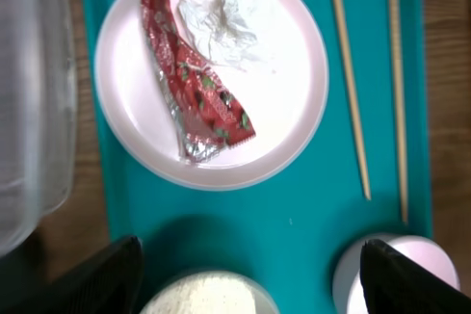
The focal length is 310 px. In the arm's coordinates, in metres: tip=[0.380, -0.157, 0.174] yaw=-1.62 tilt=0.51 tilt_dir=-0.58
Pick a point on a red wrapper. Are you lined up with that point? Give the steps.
Red wrapper: at (217, 125)
Where the gripper would land: (196, 177)
Offset right in the picture ≈ 0.016 m
Offset up in the picture ≈ 0.043 m
Picture right, in the arm's axes = (cos(yaw), sin(yaw)) = (cos(-1.62), sin(-1.62)) = (-0.049, -0.999)
Picture up, in the arm's axes = (-sin(yaw), cos(yaw)) = (0.999, -0.049)
Move = offset right × picture right + offset up × picture up = 0.016 × (-0.049, -0.999) + 0.043 × (0.999, -0.049) = (0.042, -0.018) m
Target = tip + move = (0.380, -0.157) + (0.042, -0.018) = (0.422, -0.175) m
Length of the move = √(0.042² + (-0.018)²) = 0.046 m
Lined up (within 0.02 m)? 0.046 ≥ 0.02, so no
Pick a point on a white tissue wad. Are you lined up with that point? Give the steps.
White tissue wad: at (227, 13)
Where the gripper would land: (196, 177)
Offset right in the picture ≈ 0.021 m
Offset up in the picture ≈ 0.126 m
Picture right, in the arm's axes = (cos(yaw), sin(yaw)) = (cos(-1.62), sin(-1.62)) = (-0.049, -0.999)
Picture up, in the arm's axes = (-sin(yaw), cos(yaw)) = (0.999, -0.049)
Move = offset right × picture right + offset up × picture up = 0.021 × (-0.049, -0.999) + 0.126 × (0.999, -0.049) = (0.125, -0.027) m
Target = tip + move = (0.380, -0.157) + (0.125, -0.027) = (0.505, -0.184) m
Length of the move = √(0.125² + (-0.027)²) = 0.128 m
Lined up (within 0.02 m)? 0.128 ≥ 0.02, so no
